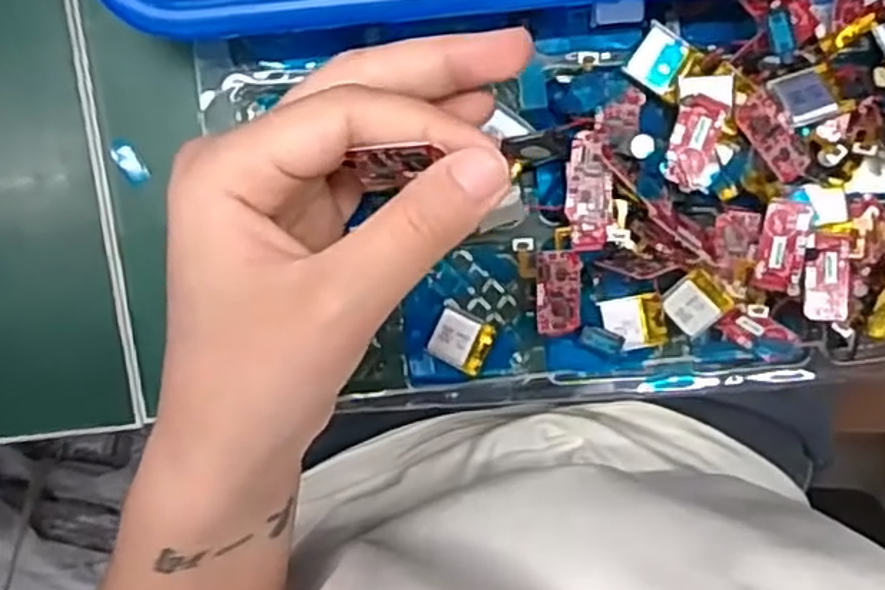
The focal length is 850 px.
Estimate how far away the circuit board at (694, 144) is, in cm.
27.6
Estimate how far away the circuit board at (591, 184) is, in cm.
28.2
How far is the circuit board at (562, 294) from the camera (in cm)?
29.1
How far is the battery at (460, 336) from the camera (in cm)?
29.8
